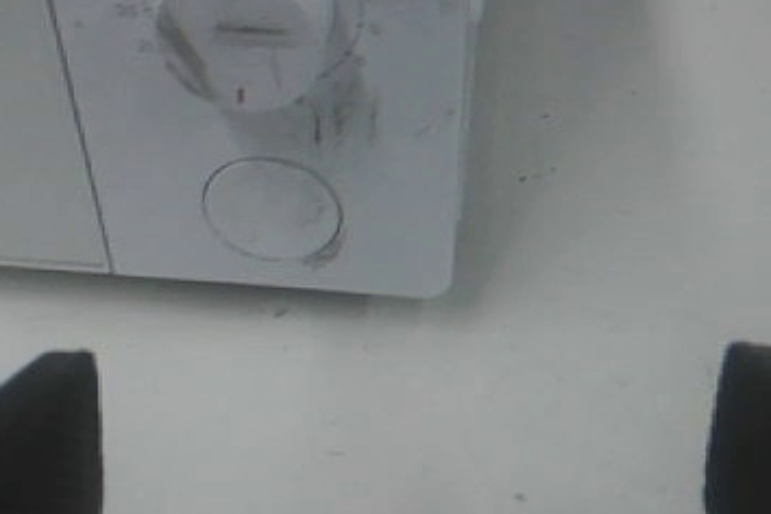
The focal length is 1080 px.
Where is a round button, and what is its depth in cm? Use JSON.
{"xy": [271, 207], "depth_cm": 27.8}
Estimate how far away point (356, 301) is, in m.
0.32
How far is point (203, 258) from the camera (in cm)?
29.3
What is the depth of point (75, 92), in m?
0.26
